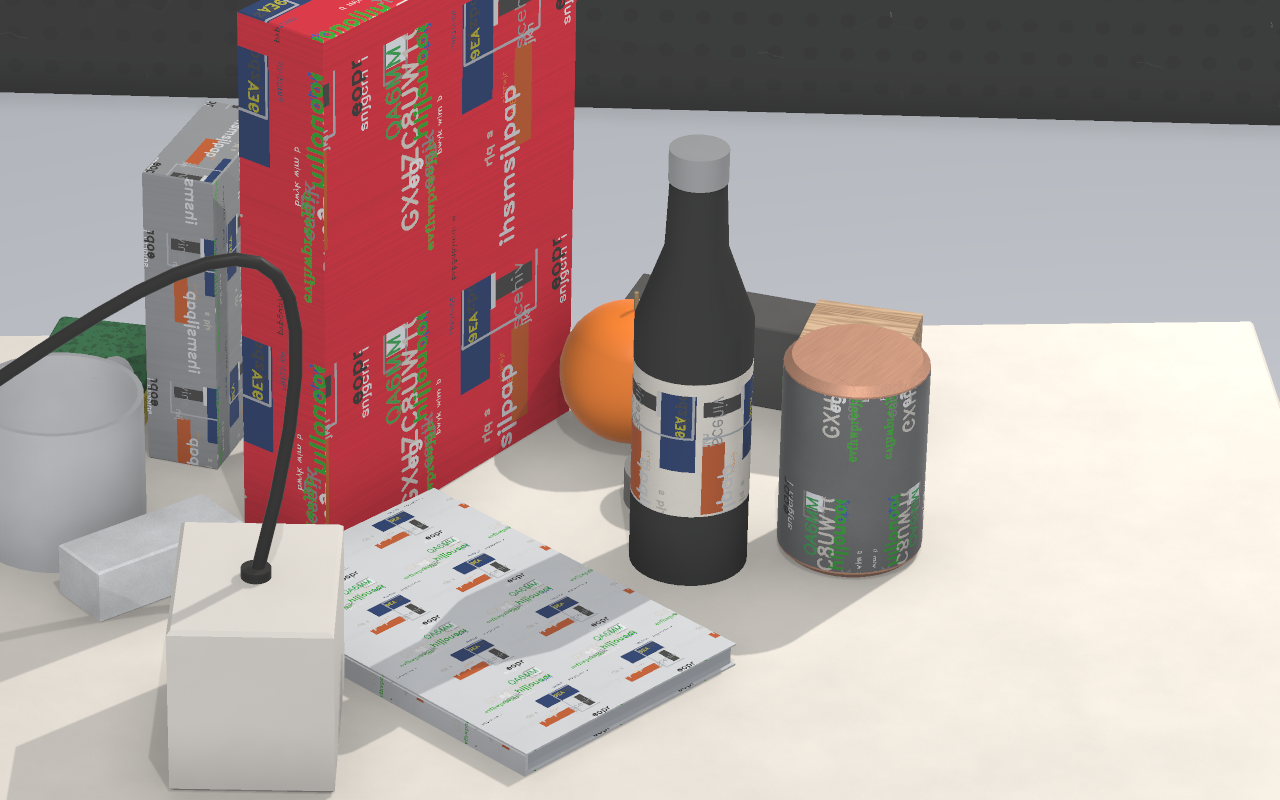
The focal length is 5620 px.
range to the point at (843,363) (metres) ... 2.81
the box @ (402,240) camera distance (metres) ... 2.81
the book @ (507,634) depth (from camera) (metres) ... 2.76
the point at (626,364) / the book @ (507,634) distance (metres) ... 0.21
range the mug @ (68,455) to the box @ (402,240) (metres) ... 0.20
